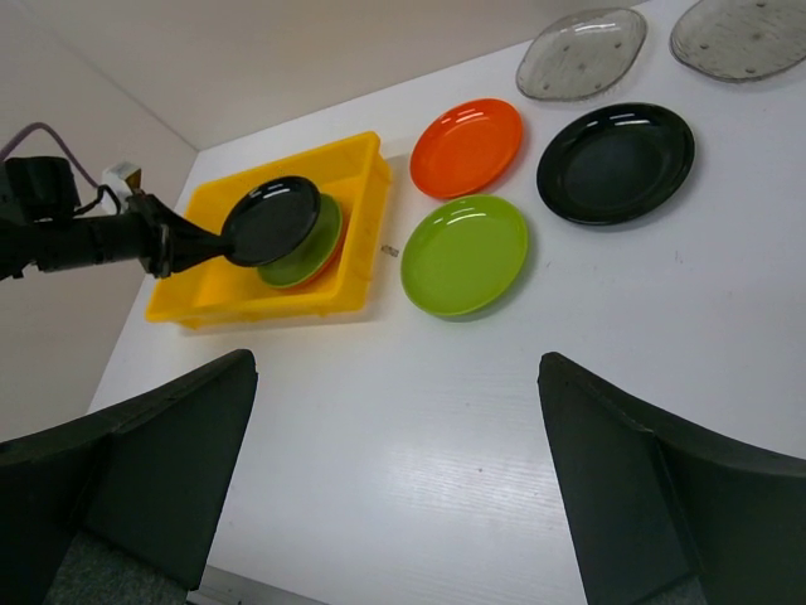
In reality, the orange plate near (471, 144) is 14.7 cm wide.
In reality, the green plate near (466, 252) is 14.9 cm wide.
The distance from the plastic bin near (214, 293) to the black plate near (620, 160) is 59.5 cm.
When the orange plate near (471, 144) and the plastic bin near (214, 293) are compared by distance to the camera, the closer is the orange plate.
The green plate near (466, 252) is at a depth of 55.3 cm.
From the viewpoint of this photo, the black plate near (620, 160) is 50.4 cm away.
